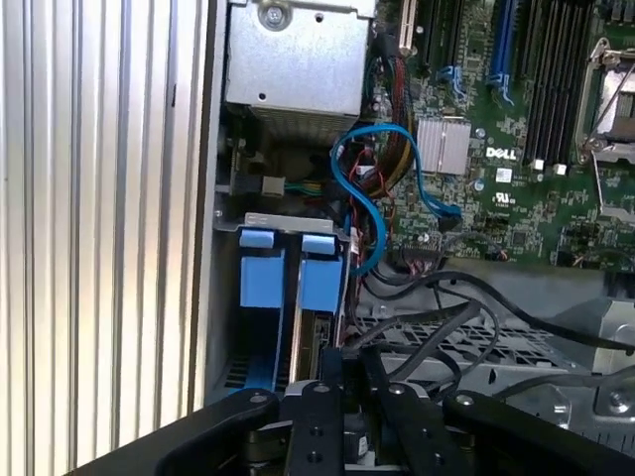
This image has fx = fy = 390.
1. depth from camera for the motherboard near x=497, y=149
33.3 centimeters
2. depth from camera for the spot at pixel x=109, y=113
32.2 centimeters
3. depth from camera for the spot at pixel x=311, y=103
18.0 centimeters
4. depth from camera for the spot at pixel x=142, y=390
35.2 centimeters
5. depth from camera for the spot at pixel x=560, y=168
32.0 centimeters
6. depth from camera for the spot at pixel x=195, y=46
32.3 centimeters
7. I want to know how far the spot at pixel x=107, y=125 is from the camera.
32.3 centimeters
